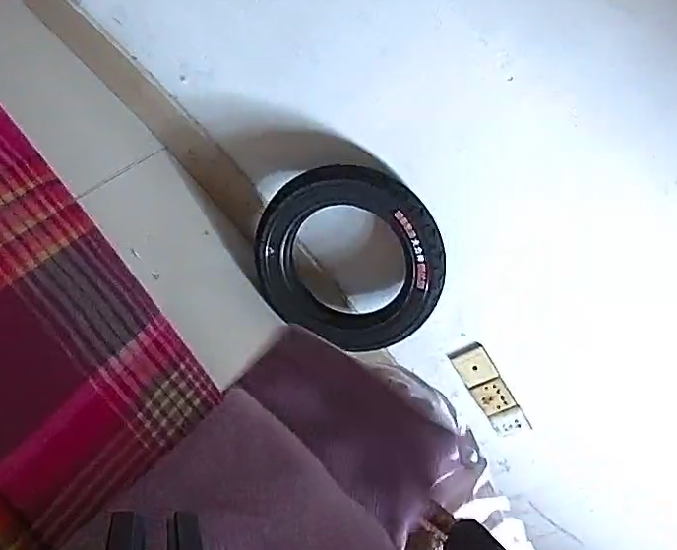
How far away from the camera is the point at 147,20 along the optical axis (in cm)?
119.4

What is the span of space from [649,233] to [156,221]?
1004mm

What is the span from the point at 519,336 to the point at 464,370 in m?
0.160

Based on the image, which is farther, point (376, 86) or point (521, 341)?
point (521, 341)

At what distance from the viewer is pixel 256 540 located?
0.137 metres

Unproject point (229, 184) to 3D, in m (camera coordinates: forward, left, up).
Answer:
(1.312, 0.232, 0.201)

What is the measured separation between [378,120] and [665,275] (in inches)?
26.33

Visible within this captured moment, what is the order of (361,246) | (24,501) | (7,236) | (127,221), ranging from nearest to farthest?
(24,501)
(7,236)
(127,221)
(361,246)

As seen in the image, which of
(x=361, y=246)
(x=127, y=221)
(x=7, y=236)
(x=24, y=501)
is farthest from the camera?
(x=361, y=246)

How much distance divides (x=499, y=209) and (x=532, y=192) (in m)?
0.080

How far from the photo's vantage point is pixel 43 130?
42.00 inches

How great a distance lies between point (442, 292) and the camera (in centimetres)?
131.6

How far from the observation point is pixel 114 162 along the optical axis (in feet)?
3.825

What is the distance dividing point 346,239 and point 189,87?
1.541 ft

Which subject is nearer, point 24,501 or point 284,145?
point 24,501

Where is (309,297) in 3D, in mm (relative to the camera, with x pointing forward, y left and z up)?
(1298, 62, -49)

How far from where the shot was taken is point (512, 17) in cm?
101.1

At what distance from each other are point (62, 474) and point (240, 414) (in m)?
0.059

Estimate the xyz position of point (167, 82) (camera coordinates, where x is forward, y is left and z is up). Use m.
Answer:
(1.254, 0.351, 0.434)

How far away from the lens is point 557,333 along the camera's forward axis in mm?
1279

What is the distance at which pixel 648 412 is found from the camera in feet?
4.184

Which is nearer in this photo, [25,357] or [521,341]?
[25,357]

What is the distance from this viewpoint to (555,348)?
129.4 cm
